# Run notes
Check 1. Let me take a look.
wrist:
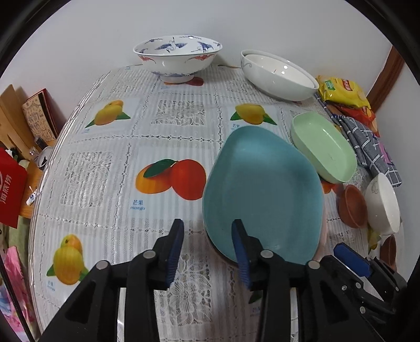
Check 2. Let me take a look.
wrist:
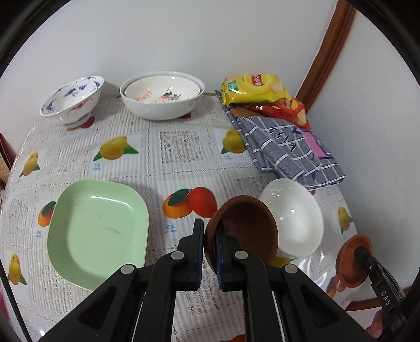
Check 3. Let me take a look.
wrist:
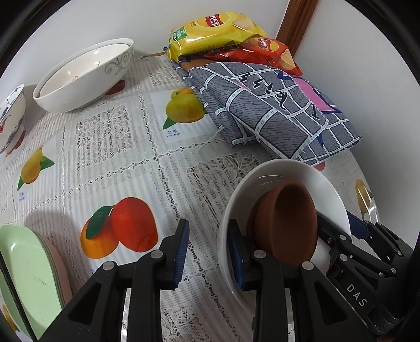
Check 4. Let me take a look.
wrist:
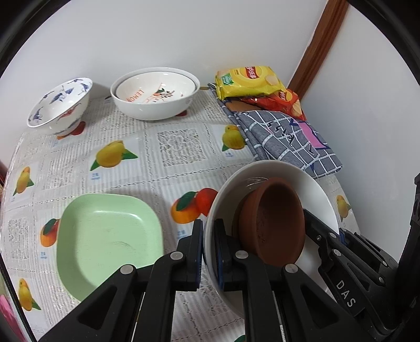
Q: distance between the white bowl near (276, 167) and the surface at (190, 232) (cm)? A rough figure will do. 15
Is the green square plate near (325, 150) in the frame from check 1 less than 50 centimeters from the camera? yep
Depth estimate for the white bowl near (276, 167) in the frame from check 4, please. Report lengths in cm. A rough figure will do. 12
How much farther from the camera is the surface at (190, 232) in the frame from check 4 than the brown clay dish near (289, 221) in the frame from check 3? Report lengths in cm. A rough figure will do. 10
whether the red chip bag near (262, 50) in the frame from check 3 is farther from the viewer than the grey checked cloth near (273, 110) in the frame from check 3 yep
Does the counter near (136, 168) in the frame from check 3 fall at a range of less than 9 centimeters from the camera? nope
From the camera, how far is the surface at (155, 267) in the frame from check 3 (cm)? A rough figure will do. 7
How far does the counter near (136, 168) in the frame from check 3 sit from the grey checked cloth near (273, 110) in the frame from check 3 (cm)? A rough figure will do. 15
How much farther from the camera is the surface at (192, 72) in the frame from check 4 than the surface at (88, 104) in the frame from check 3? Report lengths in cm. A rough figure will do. 21
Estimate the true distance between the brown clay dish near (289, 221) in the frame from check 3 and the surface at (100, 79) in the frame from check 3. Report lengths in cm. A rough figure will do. 27
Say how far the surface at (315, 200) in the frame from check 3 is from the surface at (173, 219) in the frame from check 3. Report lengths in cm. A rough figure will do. 13
